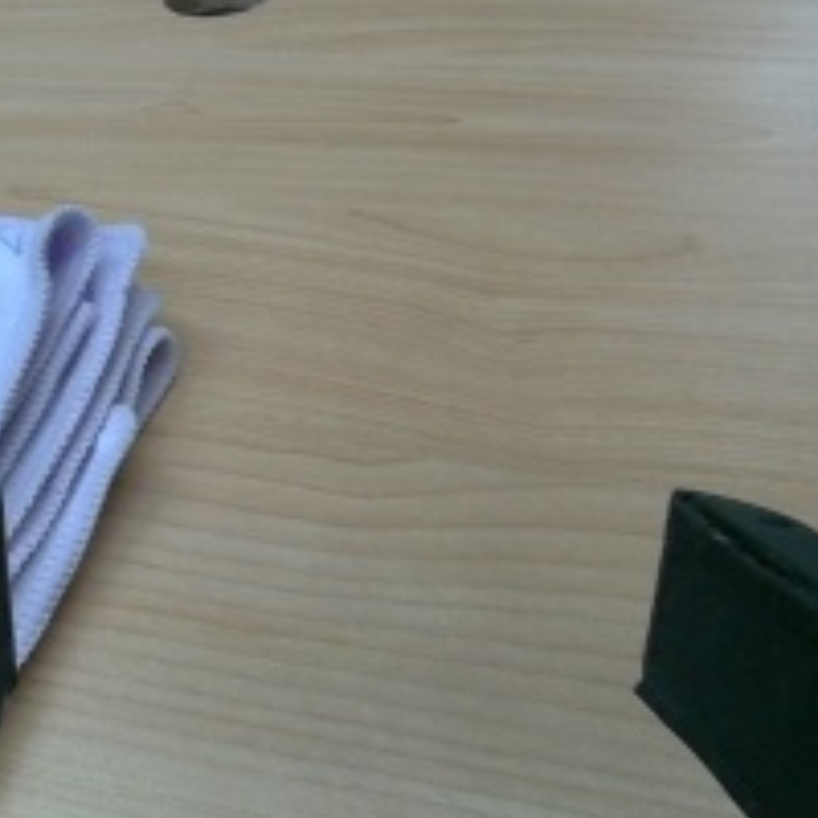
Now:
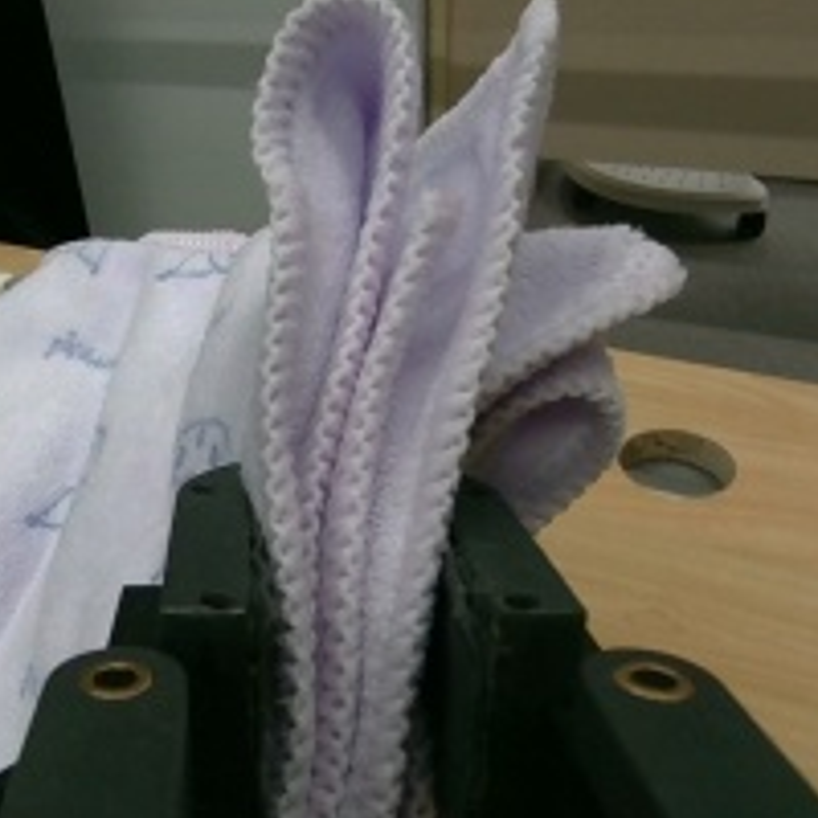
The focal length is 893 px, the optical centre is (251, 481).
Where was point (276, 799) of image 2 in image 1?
moved
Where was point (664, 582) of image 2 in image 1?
[189, 80]
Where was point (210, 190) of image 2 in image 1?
out of view
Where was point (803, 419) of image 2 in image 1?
out of view
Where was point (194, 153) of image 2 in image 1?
out of view
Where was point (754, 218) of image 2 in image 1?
out of view
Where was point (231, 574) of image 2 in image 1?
on the gripper
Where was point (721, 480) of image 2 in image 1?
out of view
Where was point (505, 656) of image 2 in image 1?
on the gripper
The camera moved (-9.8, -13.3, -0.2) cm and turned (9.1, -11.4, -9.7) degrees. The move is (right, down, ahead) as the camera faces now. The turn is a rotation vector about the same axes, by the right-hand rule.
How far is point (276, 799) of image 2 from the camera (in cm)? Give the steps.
Same point in image 1: it moved, so can't triangulate
Depth by eye ≈ 8.1 cm
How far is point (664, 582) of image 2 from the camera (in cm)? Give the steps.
Same point in image 1: (189, 80)
Lens distortion: small
Without the rotation = (189, 80) rotated by (-9.1, 11.4, 9.7) degrees = (420, 246)
Shift in y = 246 - 582 = -336 px
Pixels from centre = 246 - 481 = -235 px
Depth = (focal length · move down - pixels from centre · move ahead) / shift = (893 · (-13.3) - (-235) · (-0.2)) / (-336) = (-11876.9 - 47) / (-336) = -11923.9 / (-336) = 35.5 cm
